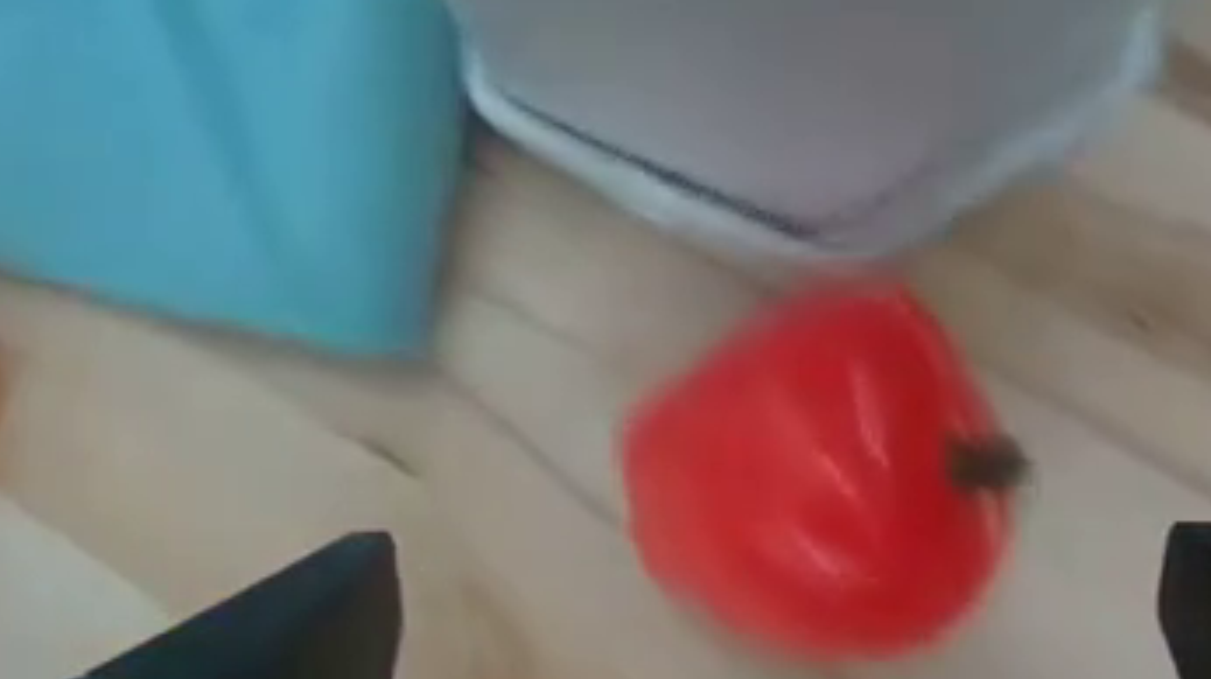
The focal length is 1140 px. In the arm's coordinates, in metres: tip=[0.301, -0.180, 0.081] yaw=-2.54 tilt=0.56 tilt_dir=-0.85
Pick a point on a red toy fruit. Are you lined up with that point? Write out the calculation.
Red toy fruit: at (824, 467)
Going straight down, the gripper lands at: (777, 575)
Gap right in the picture ≈ 0.007 m
Gap up in the picture ≈ 0.013 m
Picture right, in the arm's axes = (cos(yaw), sin(yaw)) = (cos(-2.54), sin(-2.54)) = (-0.824, -0.566)
Picture up, in the arm's axes = (-sin(yaw), cos(yaw)) = (0.566, -0.824)
Move = gap right × picture right + gap up × picture up = 0.007 × (-0.824, -0.566) + 0.013 × (0.566, -0.824) = (0.002, -0.015) m
Target = tip + move = (0.301, -0.180) + (0.002, -0.015) = (0.303, -0.195) m
Length of the move = √(0.002² + (-0.015)²) = 0.015 m
Lined up (within 0.02 m)? 0.015 < 0.02, so yes
